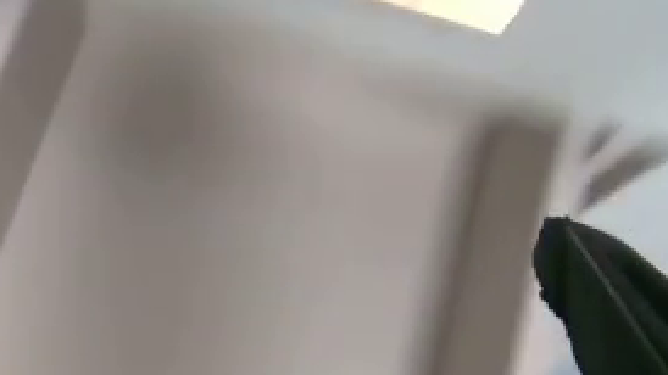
> Need depth of the surface at (593, 166) from the camera. Give it in centimeters. Answer in JSON.
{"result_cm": 39.8}
> What's the distance between the surface at (613, 47) and the surface at (262, 364), in centimeters? Answer in JSON.
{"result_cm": 29.6}
> Which sits in front relative to the camera, the surface at (359, 127) or the surface at (544, 169)? Answer in JSON.
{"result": "surface at (544, 169)"}
> What is the depth value of the surface at (262, 364), in centimeters? Answer in JSON.
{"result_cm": 51.0}
> How far away does the surface at (45, 276) sit from the point where this was shot, in centimeters? Answer in JSON.
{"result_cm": 50.8}
